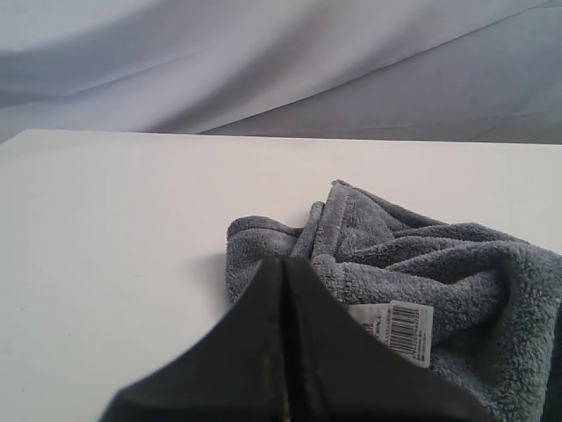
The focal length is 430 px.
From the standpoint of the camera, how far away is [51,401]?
0.310 m

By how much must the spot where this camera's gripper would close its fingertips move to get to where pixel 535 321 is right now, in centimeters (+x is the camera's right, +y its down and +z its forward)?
(14.2, 4.1, 12.5)

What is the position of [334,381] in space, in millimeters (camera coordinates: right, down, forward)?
(7, 26, 59)

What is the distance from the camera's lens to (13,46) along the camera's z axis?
1.106 m

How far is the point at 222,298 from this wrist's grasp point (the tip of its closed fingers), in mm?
288

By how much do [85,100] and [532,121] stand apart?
1166mm

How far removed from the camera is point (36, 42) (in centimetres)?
109.8

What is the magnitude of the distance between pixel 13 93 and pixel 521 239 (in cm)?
124.3

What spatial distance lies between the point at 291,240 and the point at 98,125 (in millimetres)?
955

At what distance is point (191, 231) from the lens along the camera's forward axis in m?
0.487

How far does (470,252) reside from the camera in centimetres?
29.3

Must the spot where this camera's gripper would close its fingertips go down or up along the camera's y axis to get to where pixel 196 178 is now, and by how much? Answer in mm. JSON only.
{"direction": "up", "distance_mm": 51}

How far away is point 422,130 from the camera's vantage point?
3.728 ft

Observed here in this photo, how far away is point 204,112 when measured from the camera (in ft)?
3.804

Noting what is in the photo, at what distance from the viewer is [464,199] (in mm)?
534

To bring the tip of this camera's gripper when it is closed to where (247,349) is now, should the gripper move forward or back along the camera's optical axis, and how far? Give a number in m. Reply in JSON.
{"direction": "back", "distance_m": 0.049}

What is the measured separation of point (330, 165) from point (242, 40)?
57.3 centimetres

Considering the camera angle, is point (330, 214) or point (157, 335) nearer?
point (157, 335)

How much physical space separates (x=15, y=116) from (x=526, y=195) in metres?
1.244

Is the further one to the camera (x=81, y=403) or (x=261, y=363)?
(x=81, y=403)

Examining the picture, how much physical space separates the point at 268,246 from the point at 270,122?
0.798 meters

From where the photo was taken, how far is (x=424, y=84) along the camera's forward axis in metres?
1.082

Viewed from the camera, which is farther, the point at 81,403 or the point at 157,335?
the point at 157,335

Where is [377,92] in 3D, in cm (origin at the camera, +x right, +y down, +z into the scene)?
(24.8, -25.0, 109.6)

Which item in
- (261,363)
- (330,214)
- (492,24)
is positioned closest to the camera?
(261,363)

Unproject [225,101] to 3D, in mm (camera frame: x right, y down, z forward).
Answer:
(-142, -237, 1140)

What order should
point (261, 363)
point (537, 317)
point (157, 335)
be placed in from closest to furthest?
point (261, 363) < point (537, 317) < point (157, 335)
